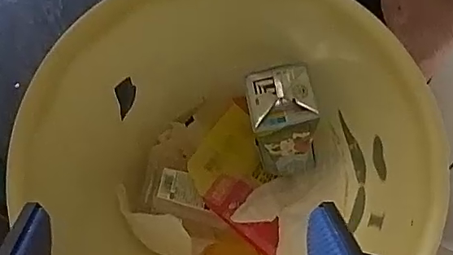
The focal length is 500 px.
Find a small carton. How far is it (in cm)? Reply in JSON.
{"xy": [281, 121], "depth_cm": 32.1}
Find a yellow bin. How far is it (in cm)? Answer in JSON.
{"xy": [98, 125], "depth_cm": 33.2}
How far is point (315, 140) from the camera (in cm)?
40.1
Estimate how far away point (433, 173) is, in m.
0.22
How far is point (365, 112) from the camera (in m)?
0.30
